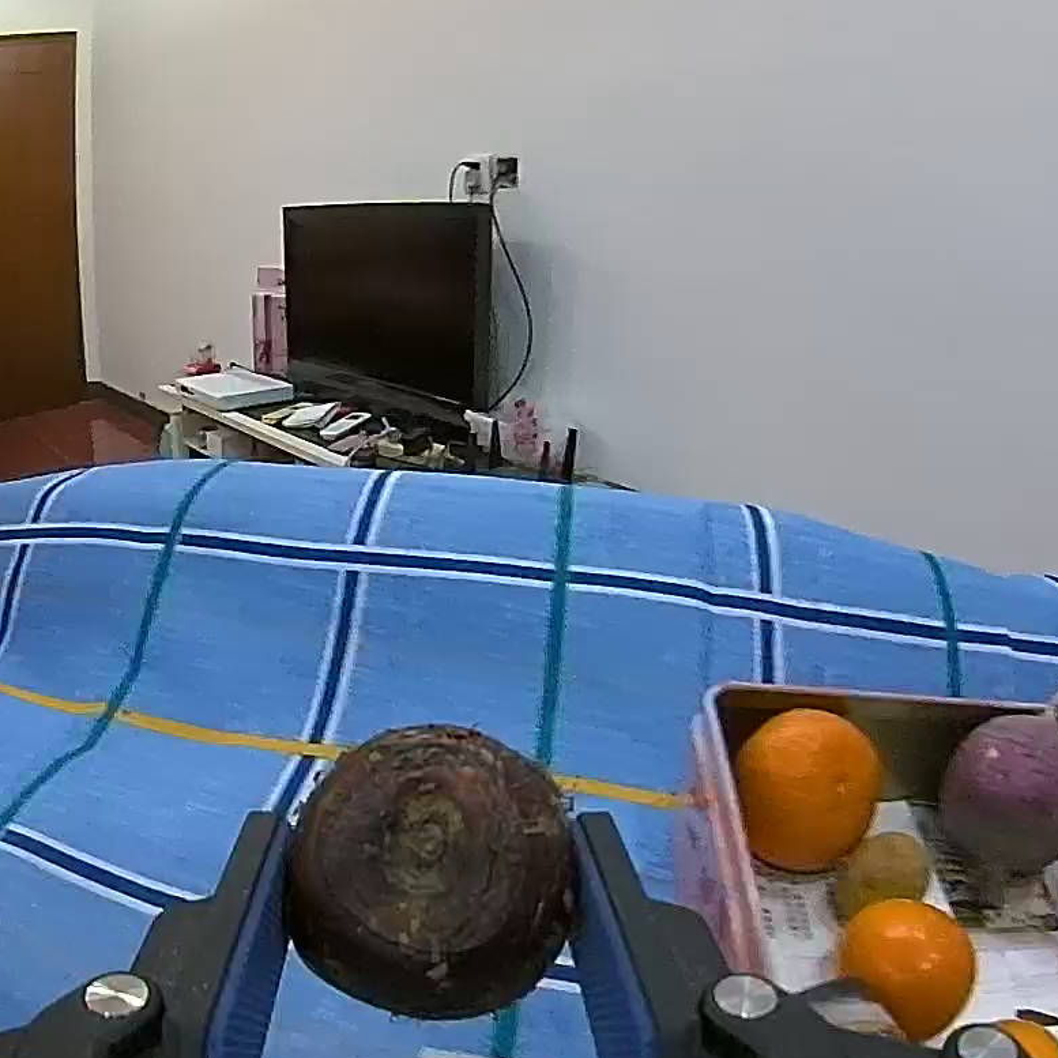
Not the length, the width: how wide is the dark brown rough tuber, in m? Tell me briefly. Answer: The dark brown rough tuber: about 0.038 m.
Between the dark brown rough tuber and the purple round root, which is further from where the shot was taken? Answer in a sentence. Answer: The purple round root is the farther one.
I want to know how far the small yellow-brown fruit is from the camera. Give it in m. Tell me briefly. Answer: Around 0.195 m.
